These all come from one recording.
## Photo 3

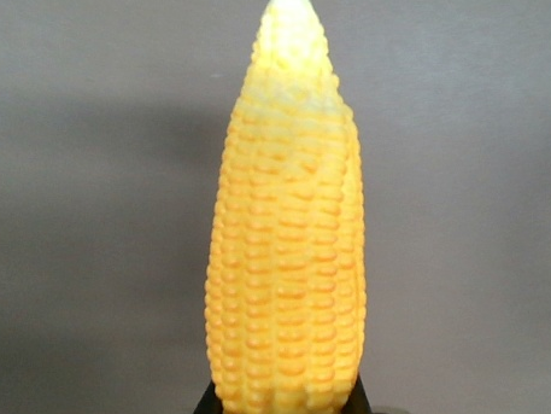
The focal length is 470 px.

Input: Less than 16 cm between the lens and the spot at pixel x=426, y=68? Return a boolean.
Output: false
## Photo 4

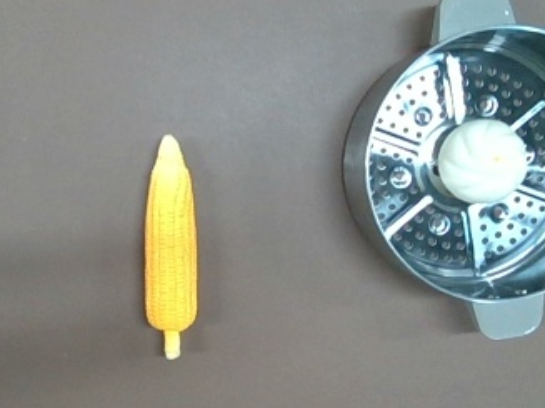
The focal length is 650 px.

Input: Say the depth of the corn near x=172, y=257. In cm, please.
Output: 58.3
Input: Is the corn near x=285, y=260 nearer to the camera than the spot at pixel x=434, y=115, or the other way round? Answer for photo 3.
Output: corn near x=285, y=260
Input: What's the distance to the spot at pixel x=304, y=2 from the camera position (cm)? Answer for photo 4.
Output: 62.2
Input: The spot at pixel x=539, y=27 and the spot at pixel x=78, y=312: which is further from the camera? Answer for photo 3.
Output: spot at pixel x=78, y=312
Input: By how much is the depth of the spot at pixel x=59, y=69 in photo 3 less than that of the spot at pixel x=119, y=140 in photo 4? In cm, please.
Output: 30.7
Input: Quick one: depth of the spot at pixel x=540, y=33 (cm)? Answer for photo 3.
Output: 27.1
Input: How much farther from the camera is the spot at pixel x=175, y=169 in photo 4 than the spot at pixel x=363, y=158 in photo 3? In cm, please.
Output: 29.2
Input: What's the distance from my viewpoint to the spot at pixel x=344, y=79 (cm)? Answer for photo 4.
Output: 63.2
